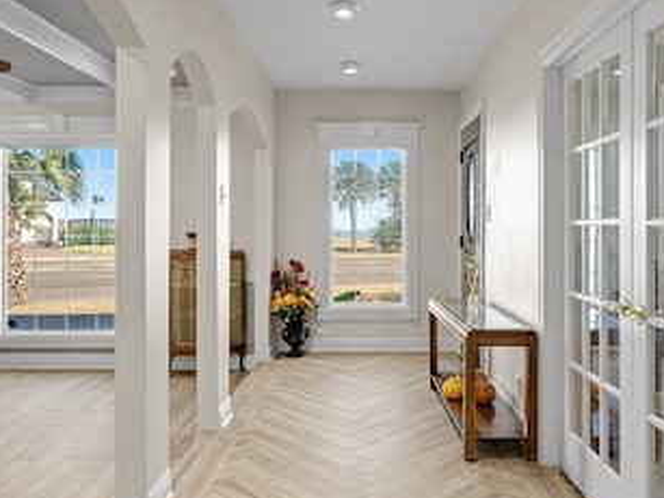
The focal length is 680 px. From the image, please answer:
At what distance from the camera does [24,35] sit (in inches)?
177

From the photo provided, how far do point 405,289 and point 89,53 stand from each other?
357 centimetres

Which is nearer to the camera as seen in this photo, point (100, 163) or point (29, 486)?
point (29, 486)

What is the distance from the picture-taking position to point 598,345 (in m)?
2.87

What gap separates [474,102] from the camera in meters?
5.62

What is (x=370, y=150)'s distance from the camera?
22.4 feet

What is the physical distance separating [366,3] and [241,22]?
90 cm

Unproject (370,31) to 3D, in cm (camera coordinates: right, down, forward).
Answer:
(28, -150, 467)

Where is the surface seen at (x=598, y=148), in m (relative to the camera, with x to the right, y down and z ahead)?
(1.16, -0.44, 2.87)

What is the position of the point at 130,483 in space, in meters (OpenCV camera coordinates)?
(-0.82, 0.96, 2.82)

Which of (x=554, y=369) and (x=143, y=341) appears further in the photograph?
(x=554, y=369)

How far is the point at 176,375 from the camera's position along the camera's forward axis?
6.24m

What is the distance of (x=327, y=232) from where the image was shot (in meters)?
6.87

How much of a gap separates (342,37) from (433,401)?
8.80 ft

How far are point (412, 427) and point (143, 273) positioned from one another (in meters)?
2.13

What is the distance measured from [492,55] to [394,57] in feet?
2.71

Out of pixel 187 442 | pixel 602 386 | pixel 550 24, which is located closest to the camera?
pixel 602 386

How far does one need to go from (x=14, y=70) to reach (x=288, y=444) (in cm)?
412

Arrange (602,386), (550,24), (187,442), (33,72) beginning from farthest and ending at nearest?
(33,72) → (187,442) → (550,24) → (602,386)

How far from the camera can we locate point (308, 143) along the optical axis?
6840 millimetres

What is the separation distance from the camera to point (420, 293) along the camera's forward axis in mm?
6796

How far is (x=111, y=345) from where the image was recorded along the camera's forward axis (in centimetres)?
651
